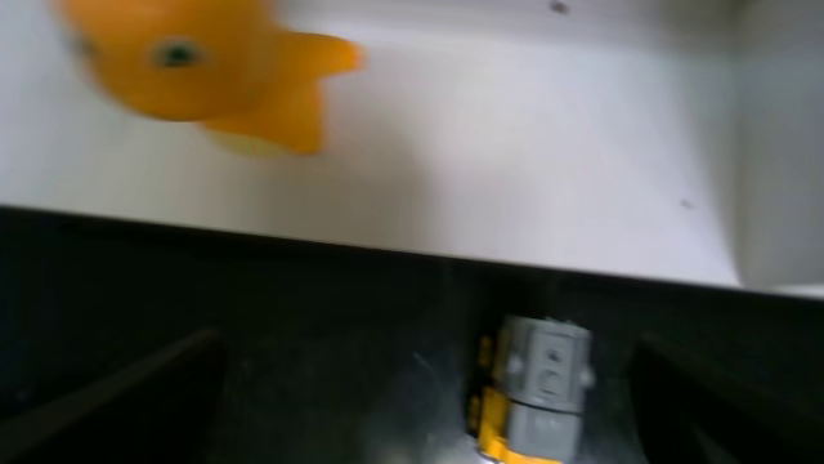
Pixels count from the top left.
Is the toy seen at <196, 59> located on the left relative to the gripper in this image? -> yes
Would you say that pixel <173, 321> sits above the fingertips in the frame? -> Yes.
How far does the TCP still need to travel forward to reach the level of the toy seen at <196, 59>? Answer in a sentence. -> I'd say 0.076m.
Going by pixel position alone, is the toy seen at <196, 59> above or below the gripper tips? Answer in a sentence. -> In the photo, the toy seen at <196, 59> is above the gripper tips.
